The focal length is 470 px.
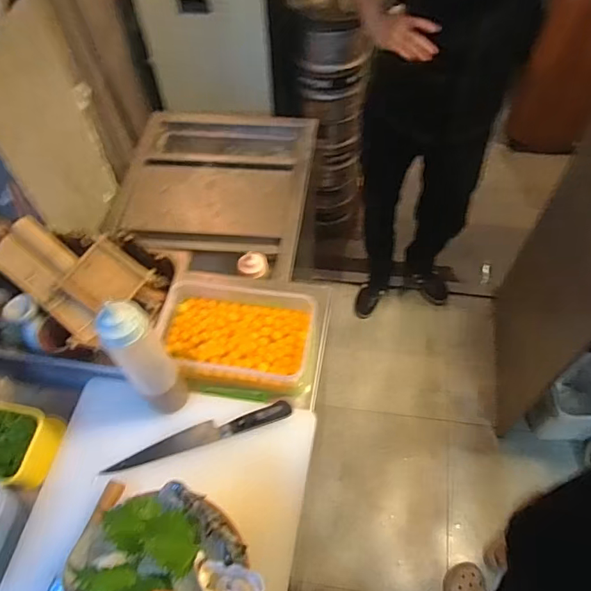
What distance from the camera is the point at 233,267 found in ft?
3.42

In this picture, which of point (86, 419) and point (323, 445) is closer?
point (86, 419)

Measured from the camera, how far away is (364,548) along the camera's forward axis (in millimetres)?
1518

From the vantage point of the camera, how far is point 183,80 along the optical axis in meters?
1.81

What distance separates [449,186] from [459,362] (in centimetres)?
67.9

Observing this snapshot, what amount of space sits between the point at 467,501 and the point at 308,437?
3.705 feet

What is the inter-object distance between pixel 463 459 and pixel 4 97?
5.369 feet

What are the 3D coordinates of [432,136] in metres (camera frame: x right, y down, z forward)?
(0.423, -0.470, 1.561)

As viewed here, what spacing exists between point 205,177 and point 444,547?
1.39 metres

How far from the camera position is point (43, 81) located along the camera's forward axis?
0.97 m

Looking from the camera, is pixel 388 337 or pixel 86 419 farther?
pixel 388 337

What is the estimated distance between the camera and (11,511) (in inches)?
24.53

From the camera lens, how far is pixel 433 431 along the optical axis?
1705 mm

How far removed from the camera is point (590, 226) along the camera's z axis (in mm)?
1466

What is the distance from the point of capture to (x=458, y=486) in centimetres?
158.4

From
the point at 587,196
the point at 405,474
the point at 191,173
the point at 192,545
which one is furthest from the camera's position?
the point at 405,474

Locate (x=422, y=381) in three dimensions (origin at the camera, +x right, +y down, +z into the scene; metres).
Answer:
(0.502, 0.352, 1.822)

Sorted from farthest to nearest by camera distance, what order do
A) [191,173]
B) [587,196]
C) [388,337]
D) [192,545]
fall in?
[388,337]
[587,196]
[191,173]
[192,545]

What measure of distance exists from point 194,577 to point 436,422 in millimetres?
1355

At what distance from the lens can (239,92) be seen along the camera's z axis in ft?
5.76

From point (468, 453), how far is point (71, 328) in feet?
4.66

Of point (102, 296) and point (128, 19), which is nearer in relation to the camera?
point (102, 296)

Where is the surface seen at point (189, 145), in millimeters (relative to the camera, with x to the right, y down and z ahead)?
(-334, -454, 1578)
